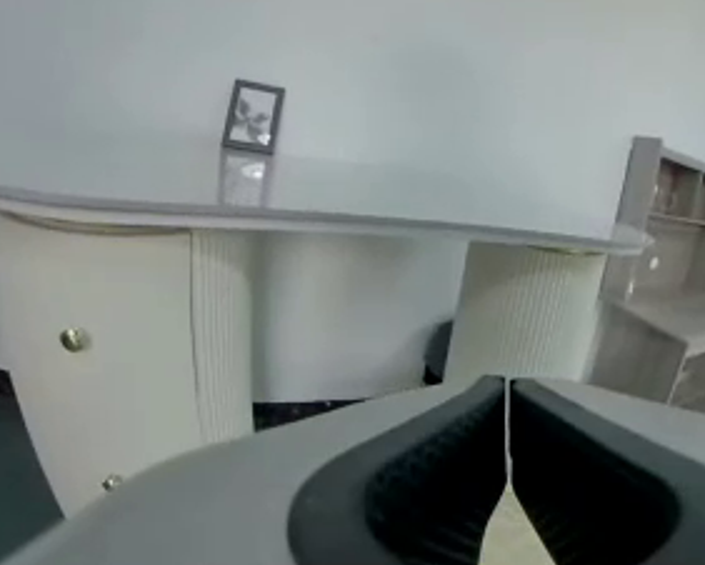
[request] Work out whether pixel (656, 271) or pixel (631, 26) is the more distant one.
[reply] pixel (656, 271)
[request] What's the distance to pixel (393, 328) from the camera position?
[reply] 44 inches
[request] Determine whether pixel (433, 351) is located at a distance greater than 20 inches from the camera. Return a boolean.
[reply] true
[request] how about pixel (643, 361), is it farther than 90 inches from the camera
Return a boolean.
[reply] false
